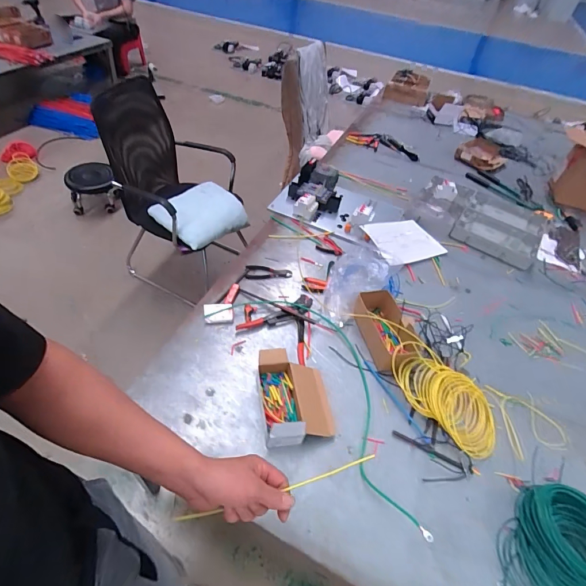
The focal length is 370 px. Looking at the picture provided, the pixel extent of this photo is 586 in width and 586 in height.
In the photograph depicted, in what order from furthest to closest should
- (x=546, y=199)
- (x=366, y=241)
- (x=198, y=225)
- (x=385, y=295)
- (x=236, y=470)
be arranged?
(x=546, y=199), (x=198, y=225), (x=366, y=241), (x=385, y=295), (x=236, y=470)

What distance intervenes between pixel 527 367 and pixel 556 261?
55.7cm

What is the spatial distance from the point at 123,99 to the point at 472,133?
6.280 ft

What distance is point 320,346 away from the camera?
1085 mm

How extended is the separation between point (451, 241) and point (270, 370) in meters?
0.942

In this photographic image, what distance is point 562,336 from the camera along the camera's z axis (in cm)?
122.0

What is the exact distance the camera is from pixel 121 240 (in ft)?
6.442

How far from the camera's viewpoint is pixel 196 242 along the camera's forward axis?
5.028 ft

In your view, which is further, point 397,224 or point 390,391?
point 397,224

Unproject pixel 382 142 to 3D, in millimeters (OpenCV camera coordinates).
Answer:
(464, -789, 1912)

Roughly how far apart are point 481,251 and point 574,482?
787mm

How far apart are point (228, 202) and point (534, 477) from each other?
1434 mm

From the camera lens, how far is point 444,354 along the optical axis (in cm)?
111.6

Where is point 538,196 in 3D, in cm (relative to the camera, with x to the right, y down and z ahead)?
(114.1, -45.4, 178.1)

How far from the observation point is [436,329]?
116.3 centimetres

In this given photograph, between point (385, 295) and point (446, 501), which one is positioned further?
point (385, 295)

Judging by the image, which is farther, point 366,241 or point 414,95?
point 414,95

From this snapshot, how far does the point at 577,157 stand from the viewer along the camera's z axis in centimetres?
175.6

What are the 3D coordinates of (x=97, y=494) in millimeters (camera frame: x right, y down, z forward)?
(-291, 298, 537)

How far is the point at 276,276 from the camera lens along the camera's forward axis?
122.8 cm

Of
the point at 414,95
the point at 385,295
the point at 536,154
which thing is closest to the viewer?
the point at 385,295

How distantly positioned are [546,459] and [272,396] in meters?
0.675

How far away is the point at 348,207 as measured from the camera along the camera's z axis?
1504 mm
